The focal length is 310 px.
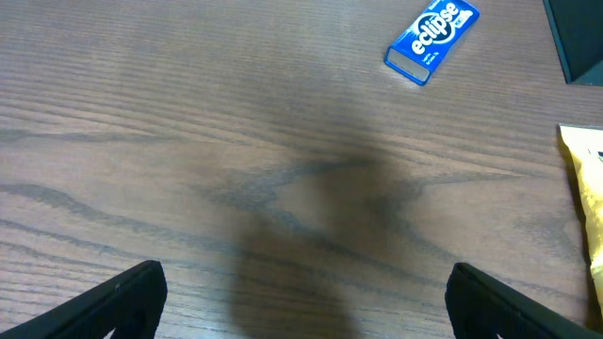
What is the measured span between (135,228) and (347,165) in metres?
0.149

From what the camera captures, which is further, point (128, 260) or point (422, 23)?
point (422, 23)

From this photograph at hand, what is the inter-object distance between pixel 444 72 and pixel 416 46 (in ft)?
0.119

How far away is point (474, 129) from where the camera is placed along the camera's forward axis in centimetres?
22.7

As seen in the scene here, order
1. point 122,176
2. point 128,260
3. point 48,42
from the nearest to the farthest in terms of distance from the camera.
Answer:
point 128,260, point 122,176, point 48,42

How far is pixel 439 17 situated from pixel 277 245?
8.36 inches

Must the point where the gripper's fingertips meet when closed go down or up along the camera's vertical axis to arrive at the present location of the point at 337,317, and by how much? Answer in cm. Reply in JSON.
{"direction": "down", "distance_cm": 5.4}

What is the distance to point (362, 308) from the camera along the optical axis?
7.21 inches

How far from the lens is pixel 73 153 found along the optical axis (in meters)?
0.220

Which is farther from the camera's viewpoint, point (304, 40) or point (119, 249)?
point (304, 40)

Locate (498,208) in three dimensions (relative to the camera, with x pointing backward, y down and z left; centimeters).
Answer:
(-20.5, 2.6, -13.1)

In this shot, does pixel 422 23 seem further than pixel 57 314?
Yes

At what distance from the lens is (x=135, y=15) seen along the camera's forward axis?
0.269 meters

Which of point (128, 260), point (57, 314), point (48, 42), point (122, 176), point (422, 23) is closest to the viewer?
point (57, 314)

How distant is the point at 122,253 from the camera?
195 millimetres

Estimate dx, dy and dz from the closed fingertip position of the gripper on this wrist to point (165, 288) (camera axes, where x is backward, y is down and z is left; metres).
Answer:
(-0.004, 0.005, 0.044)

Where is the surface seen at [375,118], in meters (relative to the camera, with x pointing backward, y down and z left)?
(-0.230, -0.039, -0.053)

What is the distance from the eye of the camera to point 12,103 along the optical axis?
235mm

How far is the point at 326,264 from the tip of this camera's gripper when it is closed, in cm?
10.2

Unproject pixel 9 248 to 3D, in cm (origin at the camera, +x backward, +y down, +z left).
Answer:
(-19.6, 5.0, 19.1)

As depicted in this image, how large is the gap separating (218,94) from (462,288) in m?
0.211

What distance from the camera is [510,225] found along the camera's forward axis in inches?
7.91

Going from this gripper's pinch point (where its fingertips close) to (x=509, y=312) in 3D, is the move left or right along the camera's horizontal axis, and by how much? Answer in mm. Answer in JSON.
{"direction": "right", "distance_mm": 45}

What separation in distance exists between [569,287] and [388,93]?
17.2 cm

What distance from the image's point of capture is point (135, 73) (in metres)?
0.246

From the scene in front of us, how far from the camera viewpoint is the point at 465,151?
220 mm

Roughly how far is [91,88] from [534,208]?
339 millimetres
